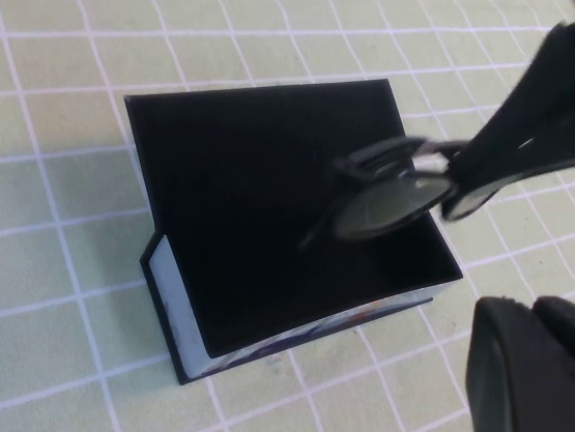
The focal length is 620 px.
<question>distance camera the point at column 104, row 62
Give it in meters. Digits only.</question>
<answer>0.370</answer>
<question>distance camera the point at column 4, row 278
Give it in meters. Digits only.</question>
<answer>0.291</answer>
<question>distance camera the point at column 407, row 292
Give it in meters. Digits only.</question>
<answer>0.323</answer>
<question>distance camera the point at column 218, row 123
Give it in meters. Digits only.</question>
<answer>0.310</answer>
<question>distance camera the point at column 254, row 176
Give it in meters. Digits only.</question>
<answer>0.309</answer>
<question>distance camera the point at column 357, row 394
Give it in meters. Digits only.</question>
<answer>0.335</answer>
